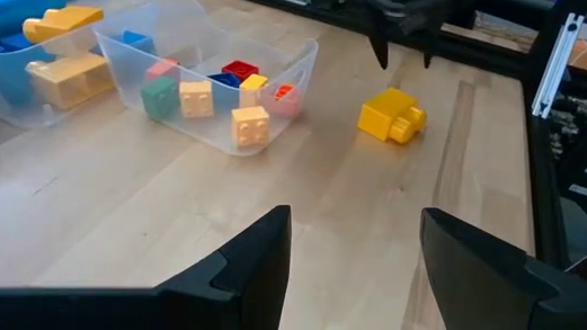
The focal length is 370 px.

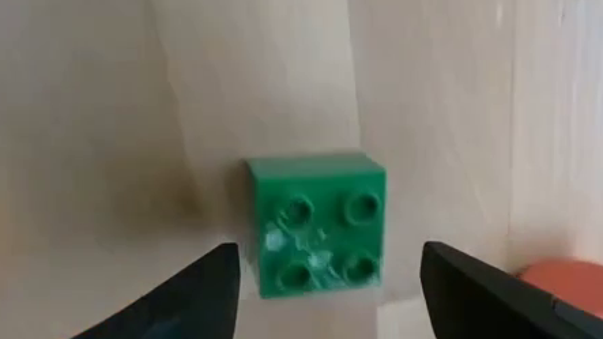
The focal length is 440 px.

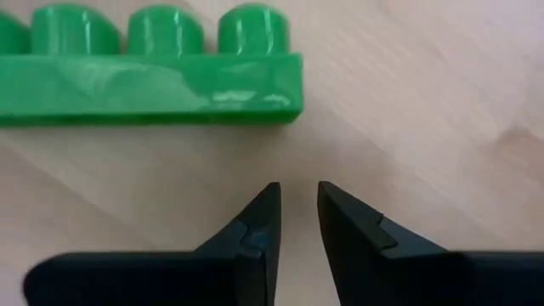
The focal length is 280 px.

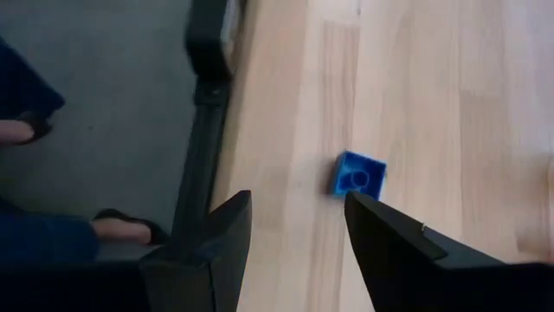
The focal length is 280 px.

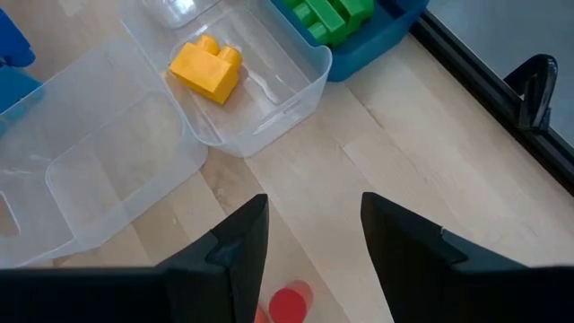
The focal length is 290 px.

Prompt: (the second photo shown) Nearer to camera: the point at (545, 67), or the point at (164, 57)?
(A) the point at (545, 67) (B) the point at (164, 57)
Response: B

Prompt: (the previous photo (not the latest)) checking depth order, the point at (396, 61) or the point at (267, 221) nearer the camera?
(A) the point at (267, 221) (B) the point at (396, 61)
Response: A

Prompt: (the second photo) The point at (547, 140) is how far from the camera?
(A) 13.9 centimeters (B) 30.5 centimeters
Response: A

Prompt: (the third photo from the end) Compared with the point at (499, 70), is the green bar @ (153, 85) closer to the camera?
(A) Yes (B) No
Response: A

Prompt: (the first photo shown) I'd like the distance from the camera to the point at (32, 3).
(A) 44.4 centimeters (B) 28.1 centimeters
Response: A

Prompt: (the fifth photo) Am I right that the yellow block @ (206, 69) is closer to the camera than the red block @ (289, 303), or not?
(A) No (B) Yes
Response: A

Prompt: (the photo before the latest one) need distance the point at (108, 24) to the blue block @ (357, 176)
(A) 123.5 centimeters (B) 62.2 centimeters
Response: A

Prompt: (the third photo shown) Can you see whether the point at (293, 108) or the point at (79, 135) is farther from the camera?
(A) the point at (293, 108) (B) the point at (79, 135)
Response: B

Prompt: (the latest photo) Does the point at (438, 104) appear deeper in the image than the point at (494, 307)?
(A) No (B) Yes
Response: B

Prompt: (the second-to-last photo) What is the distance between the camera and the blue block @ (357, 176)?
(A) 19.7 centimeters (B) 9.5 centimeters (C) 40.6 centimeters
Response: A

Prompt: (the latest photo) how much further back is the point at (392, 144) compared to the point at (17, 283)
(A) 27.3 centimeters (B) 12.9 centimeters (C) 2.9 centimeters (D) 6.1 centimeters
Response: A

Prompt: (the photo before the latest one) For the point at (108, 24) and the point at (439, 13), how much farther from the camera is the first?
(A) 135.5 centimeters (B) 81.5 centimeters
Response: B

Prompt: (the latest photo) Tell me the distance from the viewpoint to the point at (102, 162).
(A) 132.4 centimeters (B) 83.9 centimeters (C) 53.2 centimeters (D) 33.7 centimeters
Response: D

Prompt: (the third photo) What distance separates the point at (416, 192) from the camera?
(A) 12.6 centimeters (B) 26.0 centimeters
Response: A

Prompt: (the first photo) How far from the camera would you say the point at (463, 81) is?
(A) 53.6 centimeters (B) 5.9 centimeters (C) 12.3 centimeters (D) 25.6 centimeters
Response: A

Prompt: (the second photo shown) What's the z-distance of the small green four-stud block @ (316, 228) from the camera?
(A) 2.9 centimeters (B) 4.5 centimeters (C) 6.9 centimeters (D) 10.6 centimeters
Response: D

